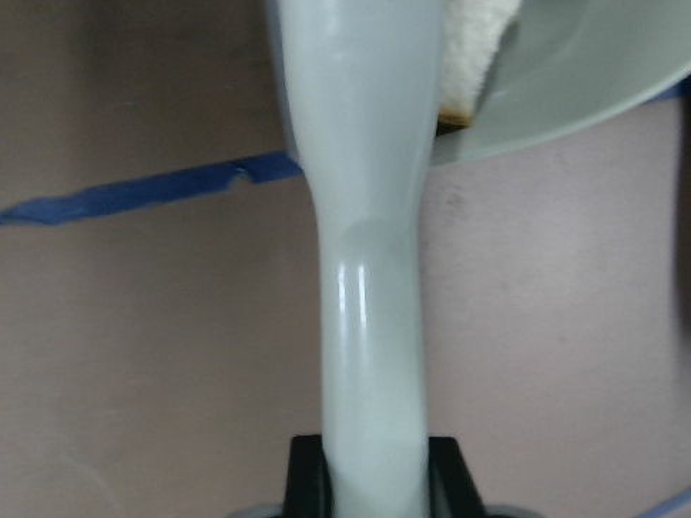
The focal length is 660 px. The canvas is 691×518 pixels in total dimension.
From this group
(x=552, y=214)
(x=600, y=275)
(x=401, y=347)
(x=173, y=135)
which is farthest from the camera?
(x=600, y=275)

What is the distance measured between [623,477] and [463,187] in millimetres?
197

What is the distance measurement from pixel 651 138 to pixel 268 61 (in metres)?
0.191

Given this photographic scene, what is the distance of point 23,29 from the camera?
19.0 cm

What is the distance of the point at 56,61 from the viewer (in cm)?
19.6

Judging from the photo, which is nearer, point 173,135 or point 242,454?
point 173,135

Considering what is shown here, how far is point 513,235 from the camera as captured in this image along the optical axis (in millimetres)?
288

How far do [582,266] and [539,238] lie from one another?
0.031 m

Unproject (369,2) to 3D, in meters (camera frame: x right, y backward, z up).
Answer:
(0.006, -0.152, 0.060)

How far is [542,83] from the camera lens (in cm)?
25.4

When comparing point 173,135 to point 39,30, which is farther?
point 173,135

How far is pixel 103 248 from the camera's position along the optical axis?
21.7cm

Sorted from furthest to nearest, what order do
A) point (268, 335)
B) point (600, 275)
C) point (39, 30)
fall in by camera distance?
point (600, 275), point (268, 335), point (39, 30)

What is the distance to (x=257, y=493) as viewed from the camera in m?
0.263

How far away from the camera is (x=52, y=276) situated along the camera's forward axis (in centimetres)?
21.2

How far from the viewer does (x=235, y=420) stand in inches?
9.92

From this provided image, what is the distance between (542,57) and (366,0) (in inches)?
5.16

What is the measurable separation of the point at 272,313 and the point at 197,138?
7.1 centimetres

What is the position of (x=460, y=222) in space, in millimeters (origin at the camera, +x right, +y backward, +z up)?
(48, -274, 15)

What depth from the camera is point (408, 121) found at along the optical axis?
6.13 inches

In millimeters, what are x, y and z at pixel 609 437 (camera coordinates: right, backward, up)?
(135, -345, -92)

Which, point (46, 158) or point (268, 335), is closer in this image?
point (46, 158)
